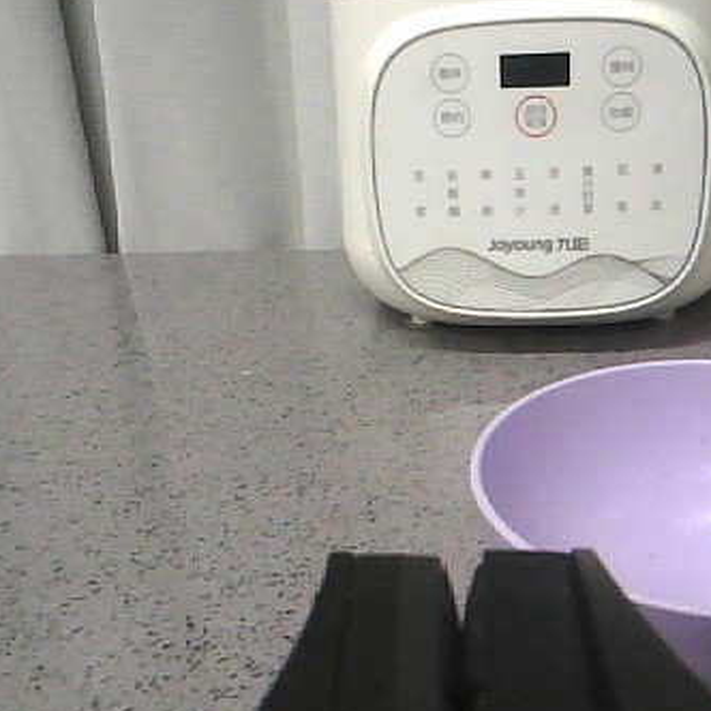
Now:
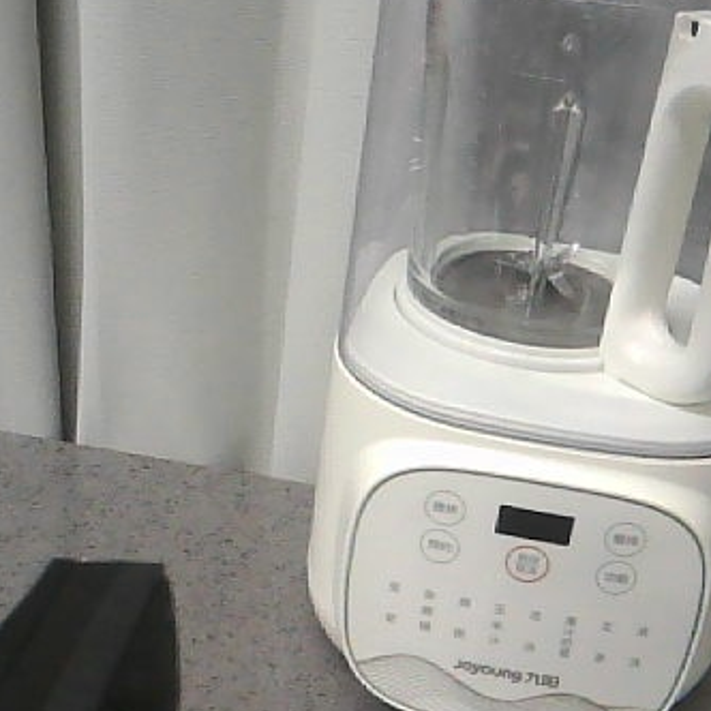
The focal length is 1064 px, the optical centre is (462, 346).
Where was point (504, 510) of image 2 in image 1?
[504, 61]
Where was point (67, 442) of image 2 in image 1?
[112, 253]
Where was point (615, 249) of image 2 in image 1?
out of view
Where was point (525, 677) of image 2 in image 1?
[556, 245]
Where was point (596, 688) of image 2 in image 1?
[625, 242]
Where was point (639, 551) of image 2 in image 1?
[637, 77]
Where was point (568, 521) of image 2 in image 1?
[565, 57]
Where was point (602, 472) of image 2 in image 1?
[588, 0]
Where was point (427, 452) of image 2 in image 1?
[424, 21]
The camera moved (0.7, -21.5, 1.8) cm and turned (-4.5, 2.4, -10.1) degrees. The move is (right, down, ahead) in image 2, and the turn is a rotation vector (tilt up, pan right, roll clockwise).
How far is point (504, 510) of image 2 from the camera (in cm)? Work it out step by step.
Match in image 1: (504, 61)
Lens distortion: small
Corrected for the turn = (504, 61) rotated by (4.5, -2.4, 10.1) degrees = (518, -21)
Shift in y = -21 − 510 = -531 px
Pixels from centre = -21 − 346 = -367 px
Depth = (focal length × move down − pixels from centre × move ahead) ÷ shift = (1064 × (-21.5) − (-367) × 1.8) ÷ (-531) = (-22876 − (-660.6)) ÷ (-531) = -22215.4 ÷ (-531) = 41.8 cm
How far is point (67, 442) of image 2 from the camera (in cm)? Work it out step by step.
Match in image 1: (112, 253)
Lens distortion: small
Corrected for the turn = (112, 253) rotated by (4.5, -2.4, 10.1) degrees = (87, 101)
Shift in y = 101 − 442 = -341 px
Pixels from centre = 101 − 346 = -245 px
Depth = (focal length × move down − pixels from centre × move ahead) ÷ shift = (1064 × (-21.5) − (-245) × 1.8) ÷ (-341) = (-22876 − (-441)) ÷ (-341) = -22435 ÷ (-341) = 65.8 cm
